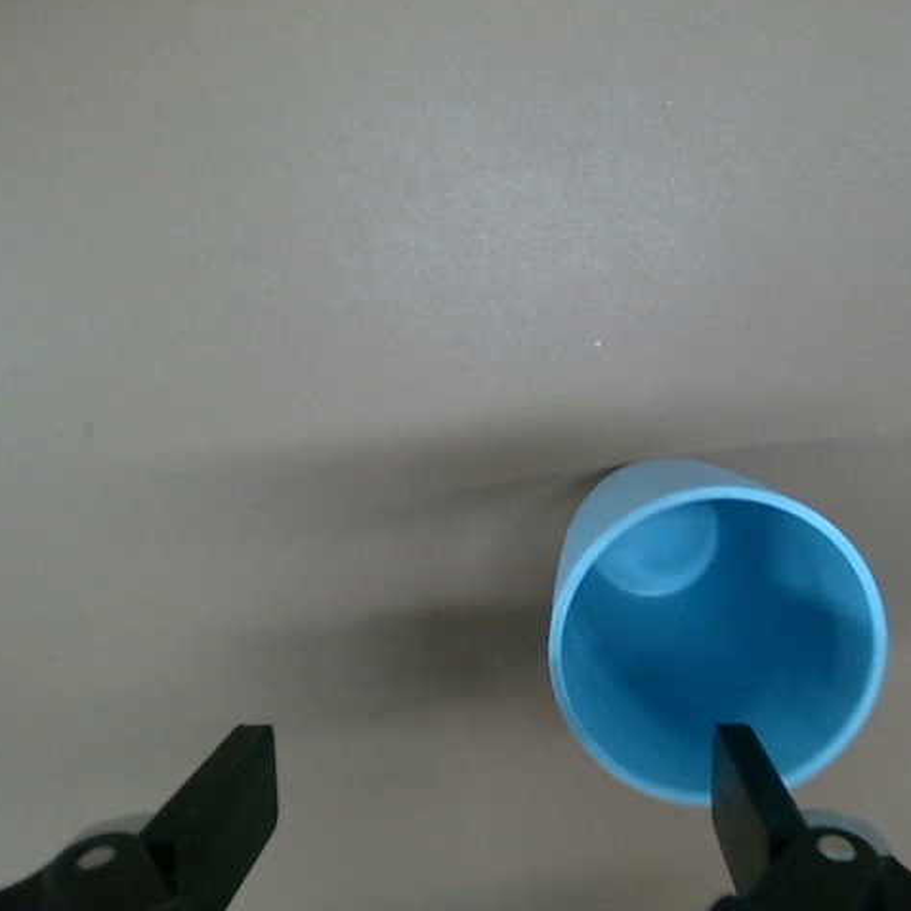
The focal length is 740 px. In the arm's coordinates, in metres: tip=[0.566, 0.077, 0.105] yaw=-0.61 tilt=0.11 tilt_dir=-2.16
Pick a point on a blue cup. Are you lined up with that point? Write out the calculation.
Blue cup: pixel (717, 604)
Going straight down, the gripper lands at: (514, 567)
Offset right in the image ~ 0.072 m
Offset up in the image ~ -0.008 m
Image right, in the arm's axes = (cos(yaw), sin(yaw)) = (cos(-0.61), sin(-0.61)) = (0.820, -0.573)
Image up, in the arm's axes = (-sin(yaw), cos(yaw)) = (0.573, 0.820)
Move = offset right * image right + offset up * image up = 0.072 * (0.820, -0.573) + (-0.008) * (0.573, 0.820) = (0.054, -0.048) m
Target = tip + move = (0.566, 0.077) + (0.054, -0.048) = (0.620, 0.029) m
Length of the move = sqrt(0.054**2 + (-0.048)**2) = 0.072 m
Lined up (within 0.02 m)? 0.072 >= 0.02, so no
